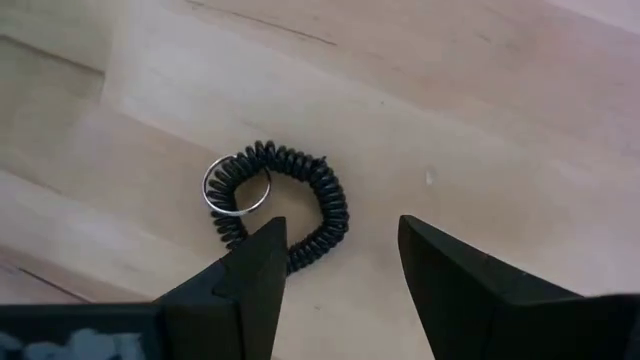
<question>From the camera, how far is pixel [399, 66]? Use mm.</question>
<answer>Approximately 119 millimetres.</answer>
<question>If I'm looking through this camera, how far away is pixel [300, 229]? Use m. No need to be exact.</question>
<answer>Roughly 0.13 metres from the viewpoint.</answer>
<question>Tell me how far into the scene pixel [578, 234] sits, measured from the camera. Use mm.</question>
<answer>Looks like 121 millimetres.</answer>
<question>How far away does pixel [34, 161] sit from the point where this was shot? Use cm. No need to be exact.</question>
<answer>Maybe 14 centimetres.</answer>
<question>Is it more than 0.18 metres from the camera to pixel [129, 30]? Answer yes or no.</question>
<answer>no</answer>
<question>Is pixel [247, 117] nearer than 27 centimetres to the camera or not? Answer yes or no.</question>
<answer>yes</answer>
